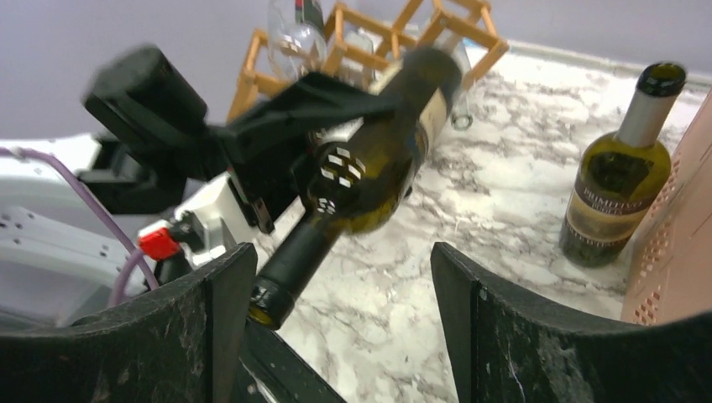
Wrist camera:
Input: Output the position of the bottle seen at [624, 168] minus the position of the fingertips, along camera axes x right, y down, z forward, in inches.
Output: (9.9, -2.0, 7.3)
